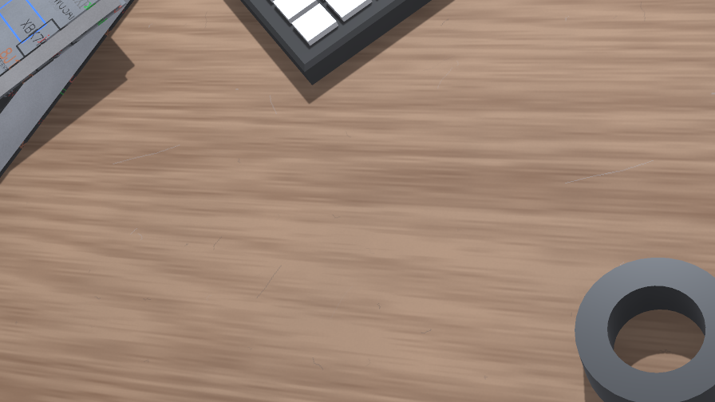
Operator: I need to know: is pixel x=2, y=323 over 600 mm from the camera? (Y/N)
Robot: N
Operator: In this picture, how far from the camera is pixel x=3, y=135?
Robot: roughly 518 mm
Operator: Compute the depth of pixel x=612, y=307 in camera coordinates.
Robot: roughly 366 mm
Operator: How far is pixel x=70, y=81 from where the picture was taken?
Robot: roughly 541 mm
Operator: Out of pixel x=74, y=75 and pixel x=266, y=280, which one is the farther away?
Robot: pixel x=74, y=75
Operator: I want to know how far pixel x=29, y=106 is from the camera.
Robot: roughly 525 mm
